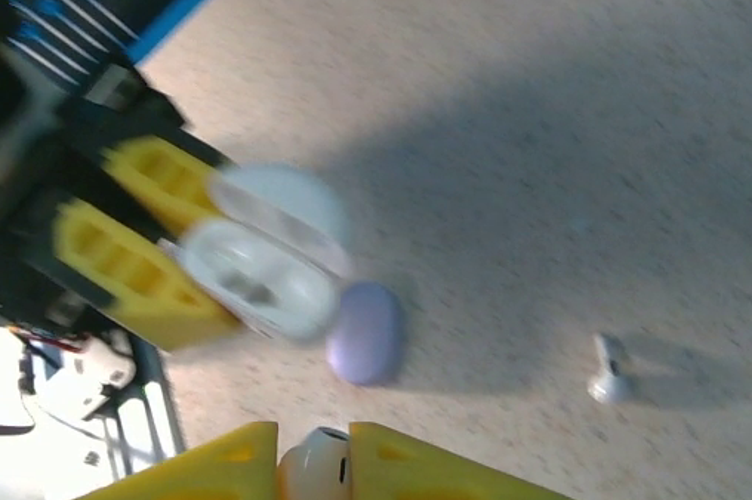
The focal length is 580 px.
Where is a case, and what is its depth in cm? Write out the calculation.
Position in the image: (268, 277)
Endpoints: (213, 219), (343, 280)
Apparent size = sqrt((343 - 213)**2 + (280 - 219)**2) = 144 px
Actual size ~ 4.1 cm
Distance from the camera = focal length * actual size / apparent size = 580 * 4.1 / 144 = 16.5 cm
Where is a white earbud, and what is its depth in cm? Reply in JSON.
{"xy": [316, 477], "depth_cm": 9.0}
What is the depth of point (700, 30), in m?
0.313
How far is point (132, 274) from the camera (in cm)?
17.6
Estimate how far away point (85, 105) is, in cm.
20.1
